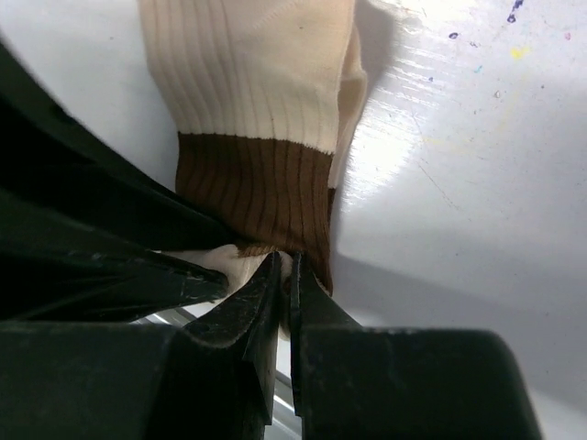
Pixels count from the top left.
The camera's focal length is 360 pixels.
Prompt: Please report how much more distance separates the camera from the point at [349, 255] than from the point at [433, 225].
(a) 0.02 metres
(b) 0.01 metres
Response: a

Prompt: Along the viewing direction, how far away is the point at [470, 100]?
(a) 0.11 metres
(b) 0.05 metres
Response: a

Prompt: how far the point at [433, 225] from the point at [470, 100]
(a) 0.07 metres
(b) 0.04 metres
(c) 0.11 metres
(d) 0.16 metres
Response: b

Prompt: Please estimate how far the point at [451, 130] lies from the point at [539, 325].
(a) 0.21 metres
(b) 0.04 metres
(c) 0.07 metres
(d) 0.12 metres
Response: c

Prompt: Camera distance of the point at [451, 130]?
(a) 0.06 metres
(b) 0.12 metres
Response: b

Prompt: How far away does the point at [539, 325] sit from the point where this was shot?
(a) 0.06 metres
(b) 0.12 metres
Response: b

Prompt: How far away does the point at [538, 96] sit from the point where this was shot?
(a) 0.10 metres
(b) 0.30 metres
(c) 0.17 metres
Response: a

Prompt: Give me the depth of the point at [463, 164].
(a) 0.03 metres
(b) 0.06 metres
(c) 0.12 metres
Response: c

